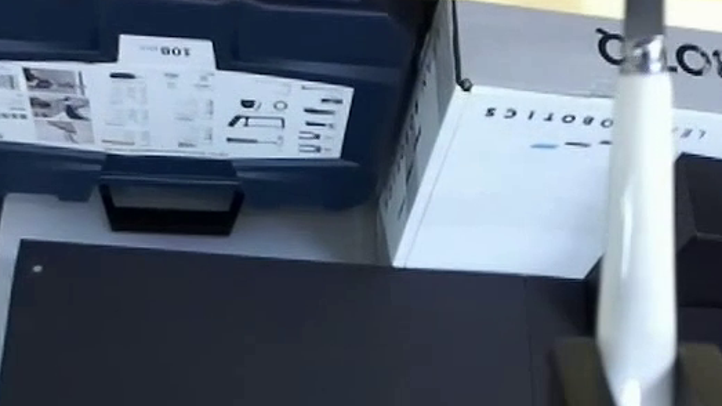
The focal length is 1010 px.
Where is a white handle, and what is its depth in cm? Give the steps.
Location: (635, 311)
Opposite edges: (602, 258), (672, 258)
Size in pixels = 672 - 602 = 70 px
Real size ≈ 1.1 cm
Distance = focal length * real size / size in pixels = 1010 * 1.1 / 70 = 15.9 cm
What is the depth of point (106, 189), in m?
0.911
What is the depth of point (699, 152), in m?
0.787
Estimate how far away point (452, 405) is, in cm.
88.3
